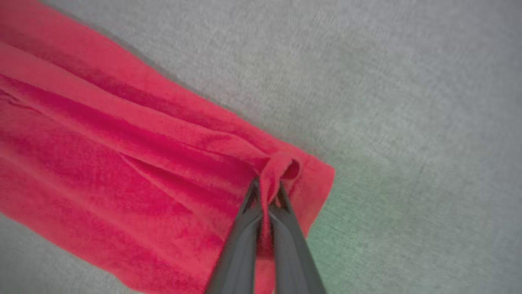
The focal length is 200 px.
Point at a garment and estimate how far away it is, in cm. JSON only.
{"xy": [133, 161], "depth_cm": 12.4}
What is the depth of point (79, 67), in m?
0.128
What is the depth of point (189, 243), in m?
0.123
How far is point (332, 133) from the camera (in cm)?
13.0
